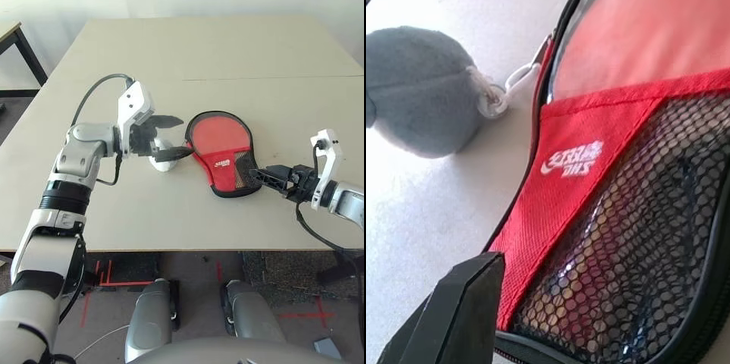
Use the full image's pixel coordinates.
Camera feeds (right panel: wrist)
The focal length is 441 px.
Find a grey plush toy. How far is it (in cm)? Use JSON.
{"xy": [424, 92], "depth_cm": 27.0}
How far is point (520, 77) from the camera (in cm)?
32.6
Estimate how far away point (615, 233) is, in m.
0.17
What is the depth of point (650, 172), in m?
0.18
